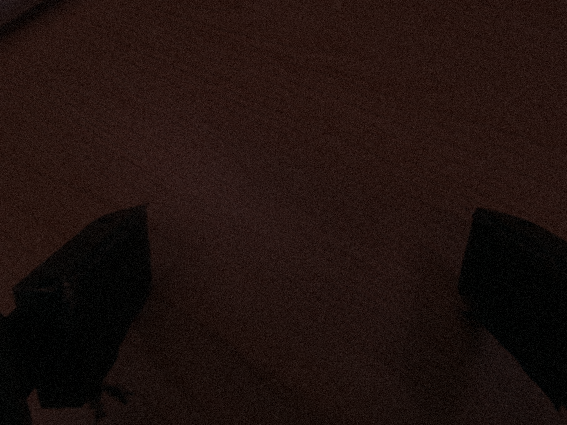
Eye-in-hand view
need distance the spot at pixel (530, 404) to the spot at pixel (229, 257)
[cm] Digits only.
7.9
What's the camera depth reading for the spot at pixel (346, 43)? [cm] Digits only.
14.5
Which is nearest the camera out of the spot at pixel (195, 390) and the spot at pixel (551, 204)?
spot at pixel (195, 390)
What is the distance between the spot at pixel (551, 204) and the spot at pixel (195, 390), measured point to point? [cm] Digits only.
11.1
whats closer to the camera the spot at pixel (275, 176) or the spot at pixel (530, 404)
spot at pixel (530, 404)
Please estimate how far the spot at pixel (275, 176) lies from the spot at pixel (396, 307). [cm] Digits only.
5.0
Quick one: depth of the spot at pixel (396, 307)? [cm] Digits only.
10.0
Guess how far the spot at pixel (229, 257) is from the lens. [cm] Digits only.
10.4
